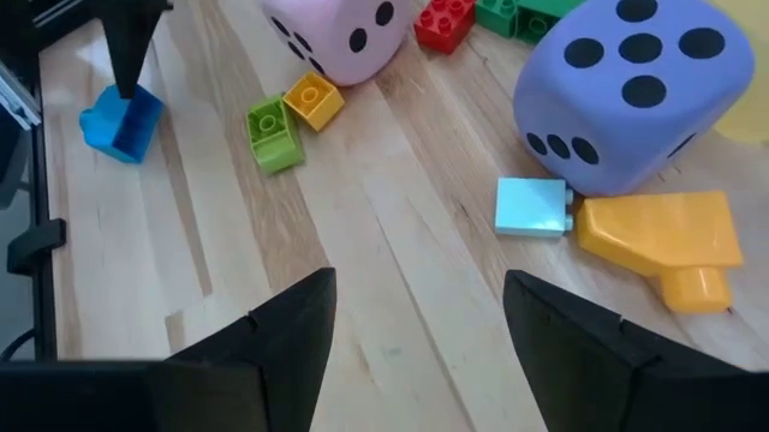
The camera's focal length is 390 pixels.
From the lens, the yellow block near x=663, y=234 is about 19.2 cm away.
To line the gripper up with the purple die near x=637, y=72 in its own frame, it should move 10.1 cm right and 5.6 cm up.
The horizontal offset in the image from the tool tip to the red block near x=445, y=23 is 3.2 cm right.
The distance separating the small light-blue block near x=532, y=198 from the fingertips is 14.6 cm.
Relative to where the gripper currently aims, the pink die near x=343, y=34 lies 3.9 cm left and 7.9 cm up.
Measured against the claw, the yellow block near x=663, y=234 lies right.
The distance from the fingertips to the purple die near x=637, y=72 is 14.6 cm.
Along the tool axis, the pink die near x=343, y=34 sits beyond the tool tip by 18.8 cm.
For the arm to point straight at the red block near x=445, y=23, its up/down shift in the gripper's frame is 8.9 cm up.
